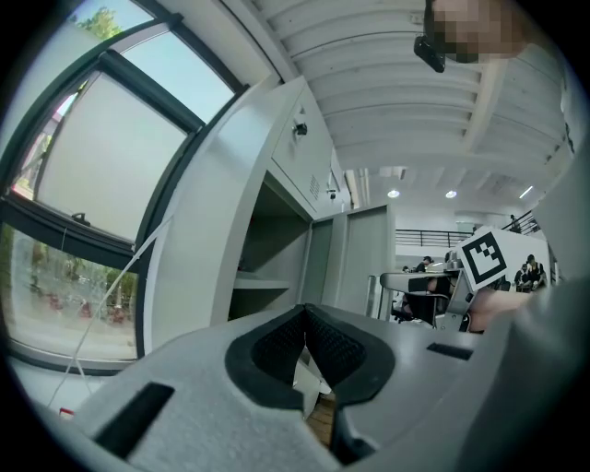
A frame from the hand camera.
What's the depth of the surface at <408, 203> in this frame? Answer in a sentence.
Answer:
The surface at <408, 203> has a depth from the camera of 15.5 feet.
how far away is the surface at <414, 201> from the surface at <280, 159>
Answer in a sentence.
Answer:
In the real scene, the surface at <280, 159> and the surface at <414, 201> are separated by 21.1 feet, point to point.
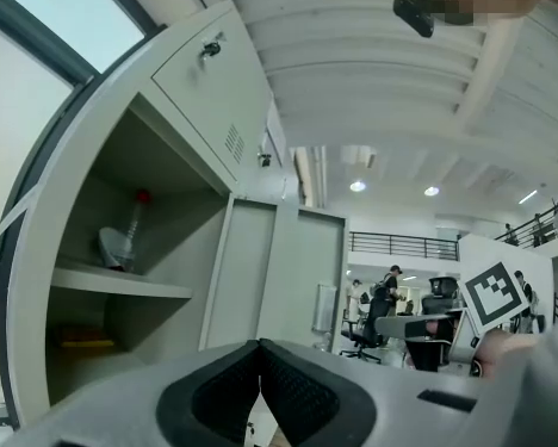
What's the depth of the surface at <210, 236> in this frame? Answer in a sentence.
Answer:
The surface at <210, 236> has a depth from the camera of 1.2 feet.
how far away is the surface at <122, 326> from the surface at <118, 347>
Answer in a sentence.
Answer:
In the real scene, the surface at <118, 347> and the surface at <122, 326> are separated by 0.2 feet, point to point.
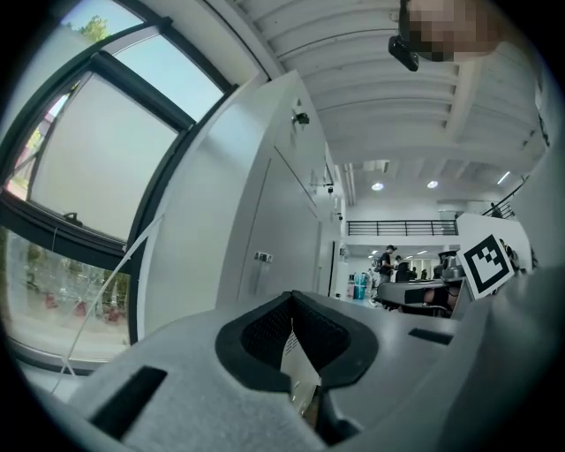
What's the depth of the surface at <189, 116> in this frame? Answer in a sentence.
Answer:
The surface at <189, 116> has a depth from the camera of 1.9 feet.
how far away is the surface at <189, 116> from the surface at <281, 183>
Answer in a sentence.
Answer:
In the real scene, the surface at <281, 183> and the surface at <189, 116> are separated by 3.0 feet, point to point.
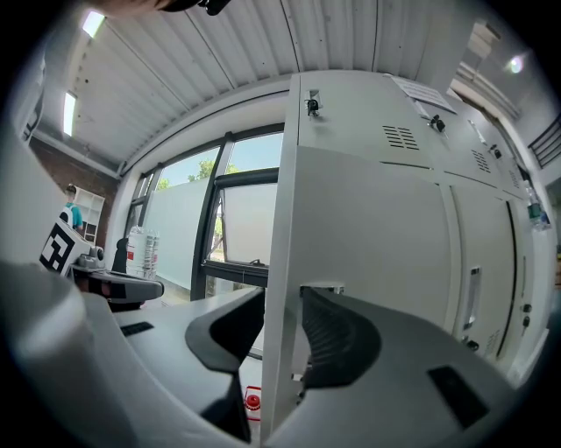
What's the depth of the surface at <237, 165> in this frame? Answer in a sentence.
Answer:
The surface at <237, 165> has a depth from the camera of 4.4 feet.
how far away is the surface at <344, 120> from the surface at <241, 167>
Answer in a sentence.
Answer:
In the real scene, the surface at <241, 167> and the surface at <344, 120> are separated by 4.3 feet, point to point.
